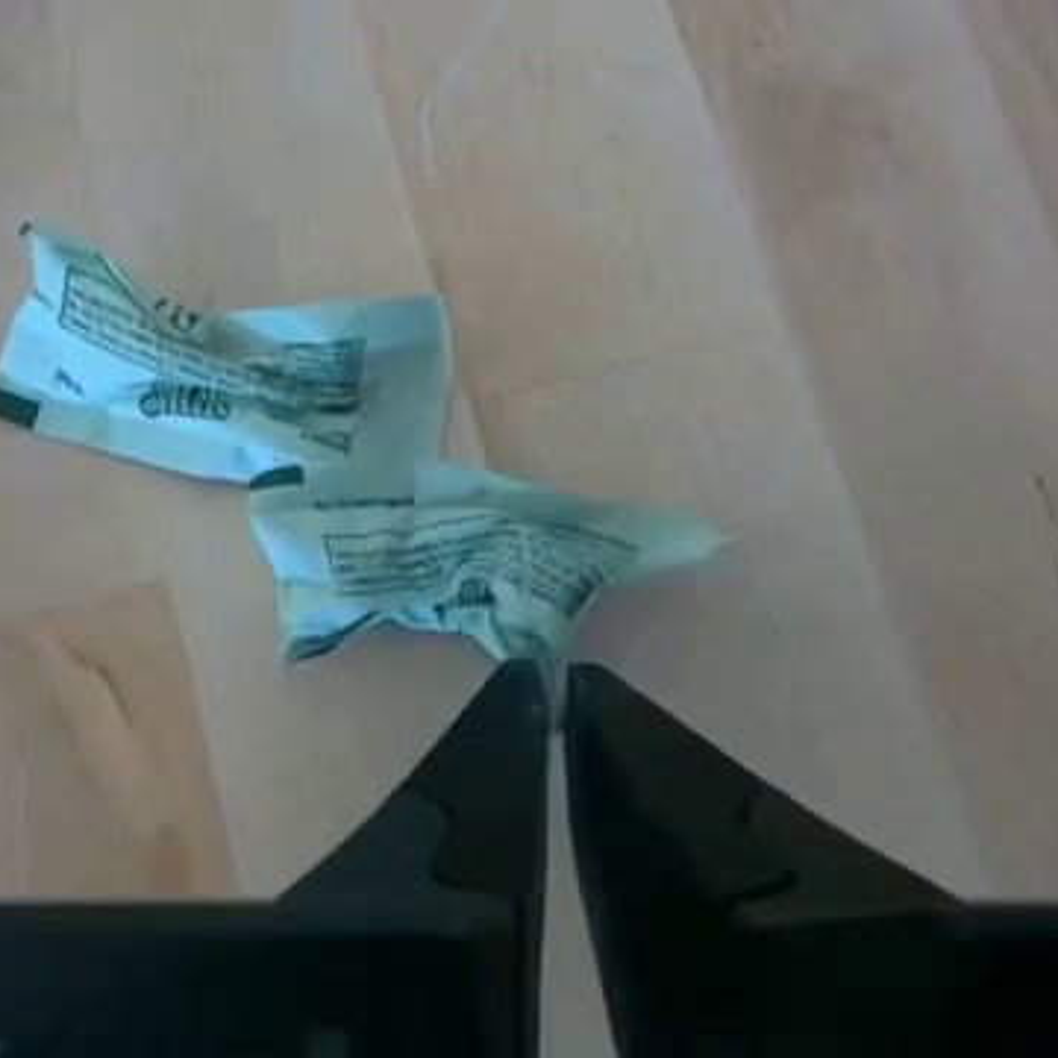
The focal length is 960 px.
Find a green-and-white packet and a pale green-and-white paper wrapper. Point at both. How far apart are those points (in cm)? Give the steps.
Green-and-white packet: pixel (230, 395), depth ≈ 11.9 cm
Pale green-and-white paper wrapper: pixel (424, 545), depth ≈ 11.5 cm
Offset in the image plane ≈ 3.1 cm
Depth offset = 11.9 - 11.5 = 0.4 cm
Distance = sqrt(offset in the image plane^2 + depth offset^2) = sqrt(3.1^2 + 0.4^2) = 3.1 cm
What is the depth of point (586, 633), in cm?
12.2
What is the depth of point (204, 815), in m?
0.115
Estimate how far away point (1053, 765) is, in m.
0.122
